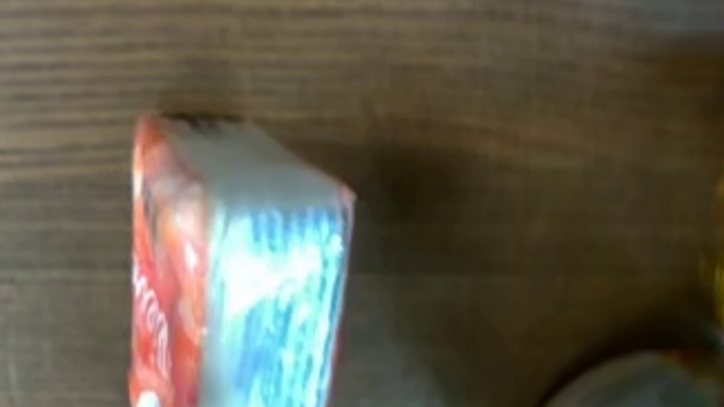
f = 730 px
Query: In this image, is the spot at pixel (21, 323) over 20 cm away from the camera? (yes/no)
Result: no
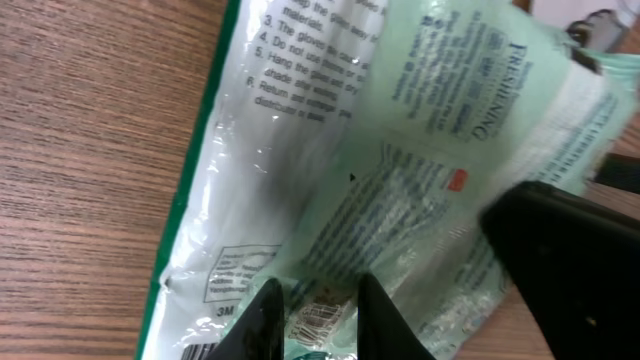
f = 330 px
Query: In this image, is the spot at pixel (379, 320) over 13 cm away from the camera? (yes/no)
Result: no
